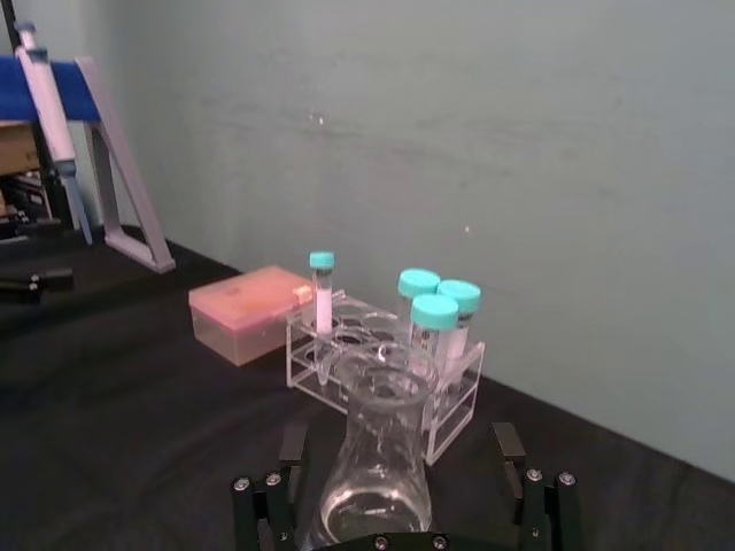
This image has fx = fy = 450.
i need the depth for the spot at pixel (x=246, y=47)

about 90.3 centimeters

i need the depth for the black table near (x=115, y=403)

about 38.7 centimeters

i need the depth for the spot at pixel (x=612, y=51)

about 54.2 centimeters

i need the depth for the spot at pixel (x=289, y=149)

about 91.2 centimeters

